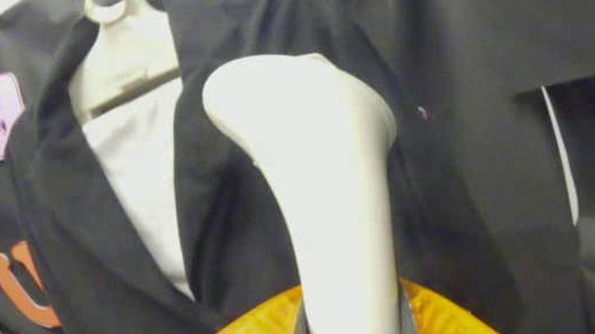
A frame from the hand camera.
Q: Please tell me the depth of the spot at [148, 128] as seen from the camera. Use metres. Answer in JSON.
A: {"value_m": 0.301}
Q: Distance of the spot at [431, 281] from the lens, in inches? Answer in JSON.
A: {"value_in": 11.2}
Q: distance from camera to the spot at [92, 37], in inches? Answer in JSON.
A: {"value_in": 12.8}
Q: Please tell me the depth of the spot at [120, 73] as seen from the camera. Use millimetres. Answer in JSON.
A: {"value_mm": 312}
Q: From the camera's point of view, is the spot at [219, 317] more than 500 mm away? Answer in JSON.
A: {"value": false}
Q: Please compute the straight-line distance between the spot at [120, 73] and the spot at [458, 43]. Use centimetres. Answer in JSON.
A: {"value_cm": 70.2}
